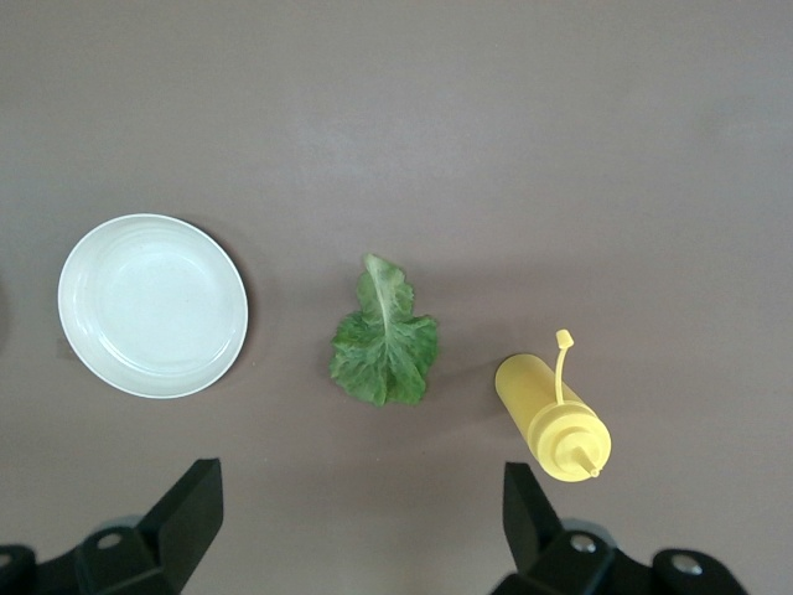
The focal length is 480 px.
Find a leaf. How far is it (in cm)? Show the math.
Position in the image: (384, 346)
Endpoints: (365, 401), (409, 285)
Size in the image = √((409 − 365)² + (401 − 285)²) = 124 px
Physical size ≈ 13.9 cm
Distance = focal length × physical size / size in the image = 480 × 13.9 / 124 = 53.8 cm
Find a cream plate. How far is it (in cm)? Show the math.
Position in the image: (153, 304)
Endpoints: (58, 306), (247, 306)
Size in the image = 247 − 58 = 189 px
Physical size ≈ 19.9 cm
Distance = focal length × physical size / size in the image = 480 × 19.9 / 189 = 50.5 cm
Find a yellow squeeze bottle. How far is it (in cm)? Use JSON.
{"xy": [568, 439], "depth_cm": 38.0}
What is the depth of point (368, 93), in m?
0.490
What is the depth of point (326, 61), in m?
0.484
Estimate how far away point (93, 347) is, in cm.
51.8
